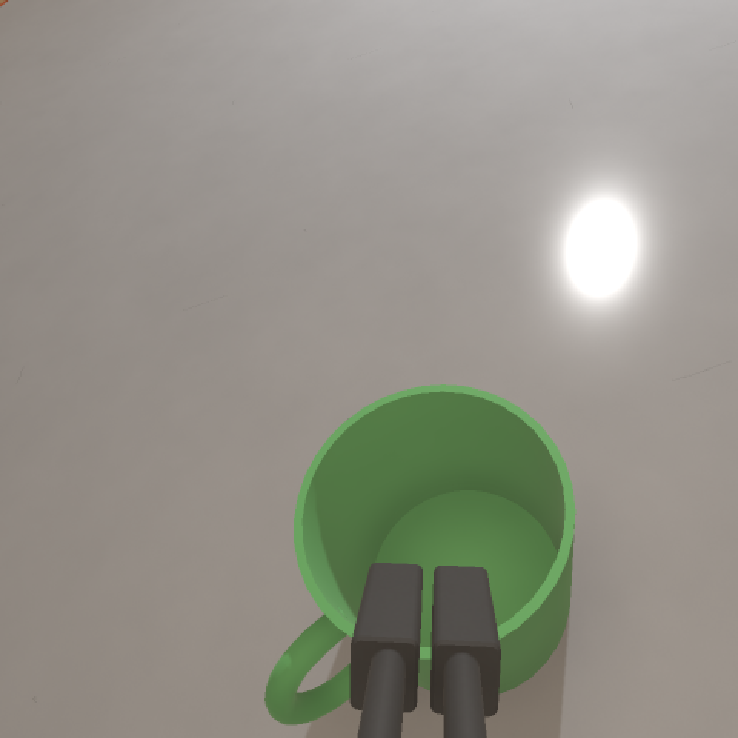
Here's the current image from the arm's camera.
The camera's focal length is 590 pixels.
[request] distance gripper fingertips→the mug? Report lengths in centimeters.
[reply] Approx. 17.1cm
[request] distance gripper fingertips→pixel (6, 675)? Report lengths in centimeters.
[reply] Approx. 27.9cm
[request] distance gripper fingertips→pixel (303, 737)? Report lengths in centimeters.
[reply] Approx. 17.5cm
